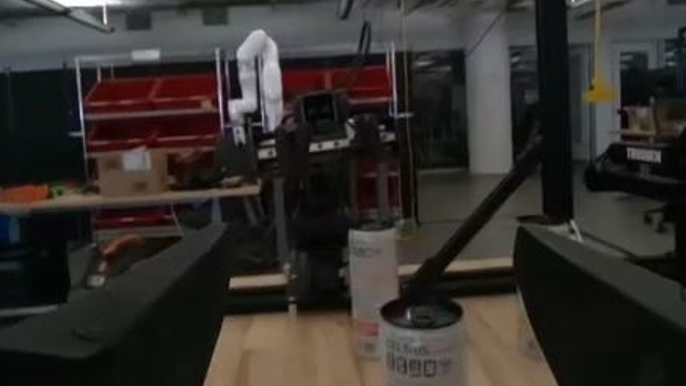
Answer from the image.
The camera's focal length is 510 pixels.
Guess how far the point at (5,110) is from the lens. Measure in meters. Answer in a sentence.
Answer: The depth is 4.28 m.
Guess how far the point at (682,49) is from the lens. Measure in meters. Answer in a sentence.
Answer: The depth is 4.84 m.
Guess how far the point at (616,363) is from the lens. Measure in meters. Answer in a sentence.
Answer: The depth is 0.08 m.
Guess how far the point at (553,192) is from the lens. Measure in meters. Answer in a sentence.
Answer: The depth is 0.77 m.
Guess how far the point at (653,371) is from the lens. Measure in meters. Answer in a sentence.
Answer: The depth is 0.07 m.
Guess how far the point at (408,22) is from the lens. Measure in meters. Answer in a sentence.
Answer: The depth is 5.23 m.
